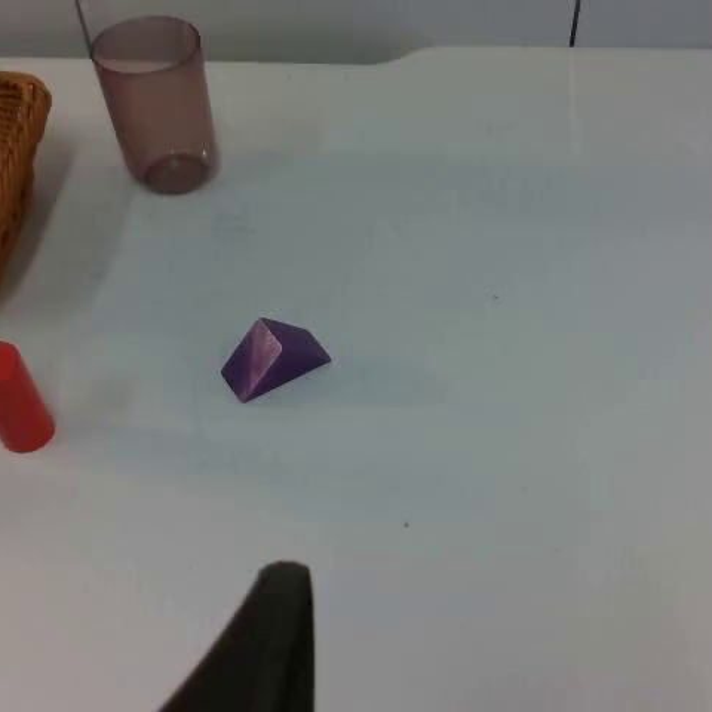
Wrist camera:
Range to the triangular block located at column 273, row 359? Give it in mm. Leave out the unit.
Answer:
483
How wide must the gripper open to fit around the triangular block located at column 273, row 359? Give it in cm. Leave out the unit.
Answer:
3.7
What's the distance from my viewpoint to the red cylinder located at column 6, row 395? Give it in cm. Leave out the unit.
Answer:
43.7
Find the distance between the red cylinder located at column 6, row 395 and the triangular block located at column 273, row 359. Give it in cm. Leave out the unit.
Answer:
13.3
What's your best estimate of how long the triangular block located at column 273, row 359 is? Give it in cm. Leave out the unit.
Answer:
5.6
